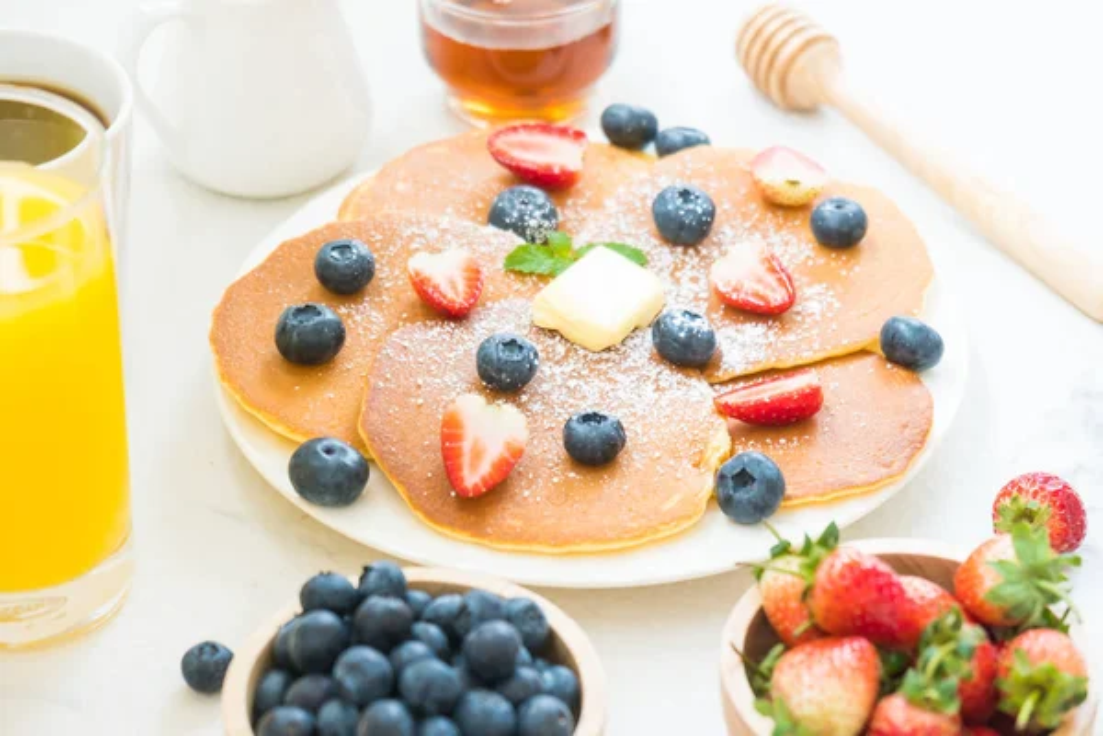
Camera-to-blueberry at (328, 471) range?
~76.3 cm

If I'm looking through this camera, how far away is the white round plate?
~75.4 cm

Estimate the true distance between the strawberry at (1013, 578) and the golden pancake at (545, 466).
~19.5 cm

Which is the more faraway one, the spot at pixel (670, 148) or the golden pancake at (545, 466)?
the spot at pixel (670, 148)

